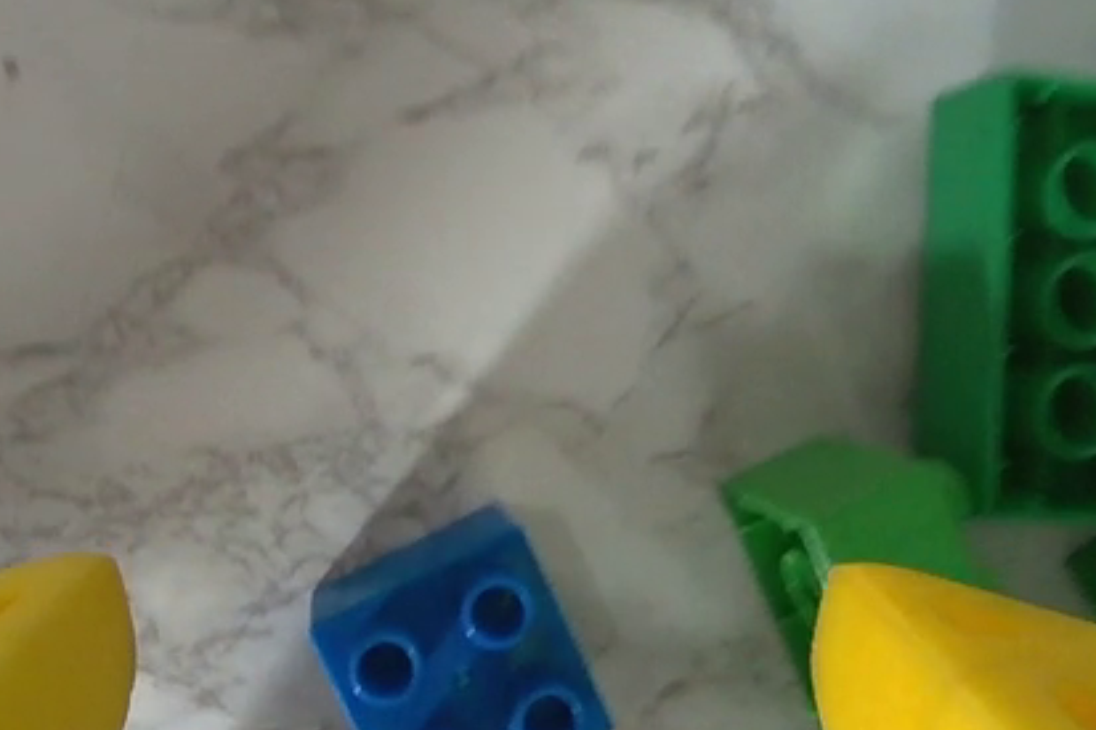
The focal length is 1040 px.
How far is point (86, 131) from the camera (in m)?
0.152
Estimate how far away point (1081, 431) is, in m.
0.150
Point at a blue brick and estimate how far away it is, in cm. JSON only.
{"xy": [447, 649], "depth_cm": 13.7}
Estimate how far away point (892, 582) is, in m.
0.085
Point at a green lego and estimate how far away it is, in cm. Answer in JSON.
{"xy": [1060, 253], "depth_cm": 15.0}
